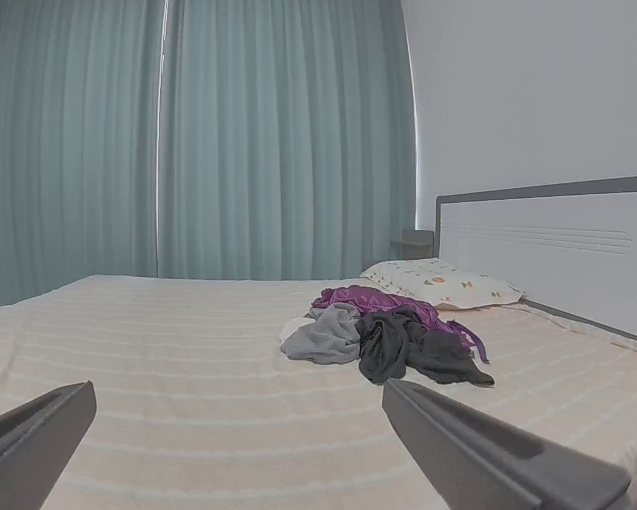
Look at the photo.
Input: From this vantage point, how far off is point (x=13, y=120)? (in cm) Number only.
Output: 145.6
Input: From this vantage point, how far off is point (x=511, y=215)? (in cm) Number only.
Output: 124.9
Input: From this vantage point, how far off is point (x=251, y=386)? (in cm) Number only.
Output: 58.6
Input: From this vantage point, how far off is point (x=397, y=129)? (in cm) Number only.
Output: 204.7
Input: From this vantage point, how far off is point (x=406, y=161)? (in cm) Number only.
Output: 208.0
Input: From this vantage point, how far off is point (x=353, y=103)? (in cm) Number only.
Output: 196.0
